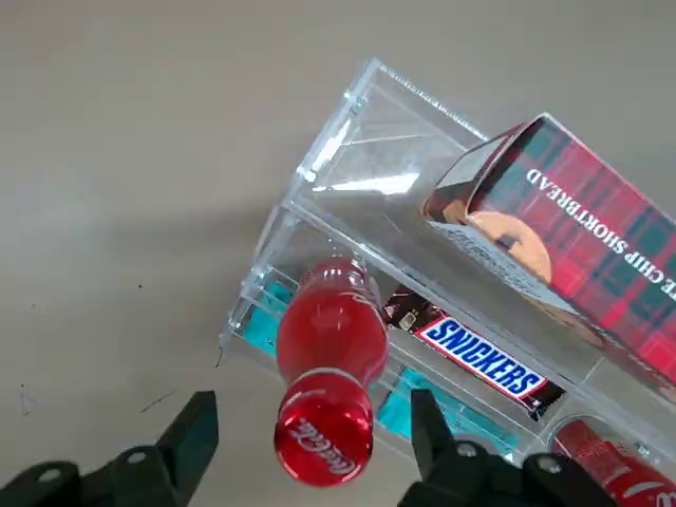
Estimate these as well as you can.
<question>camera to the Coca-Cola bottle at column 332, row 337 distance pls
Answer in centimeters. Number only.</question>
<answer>15.4</answer>
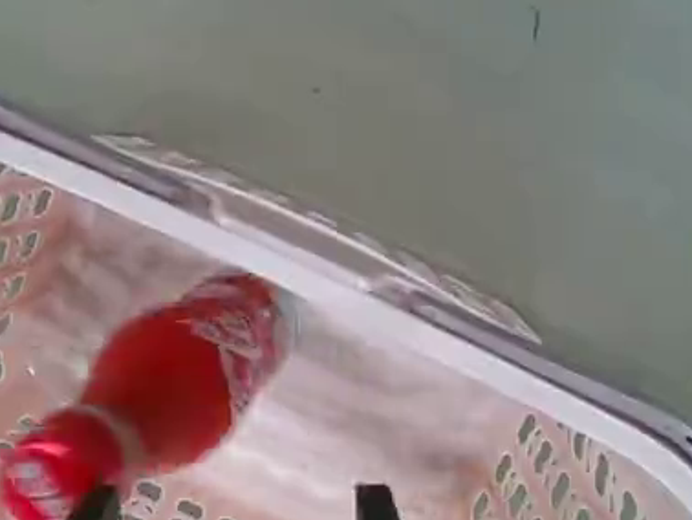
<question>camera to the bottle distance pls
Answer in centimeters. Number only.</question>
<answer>22.3</answer>
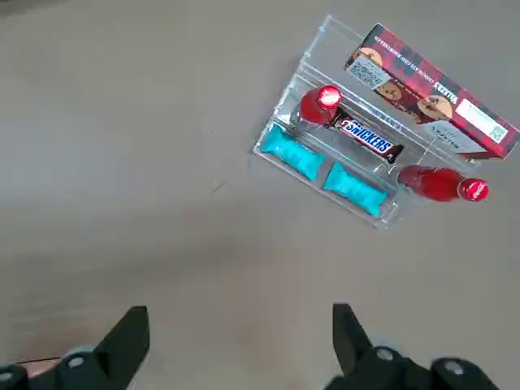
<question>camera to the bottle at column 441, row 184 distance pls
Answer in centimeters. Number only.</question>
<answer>43.8</answer>
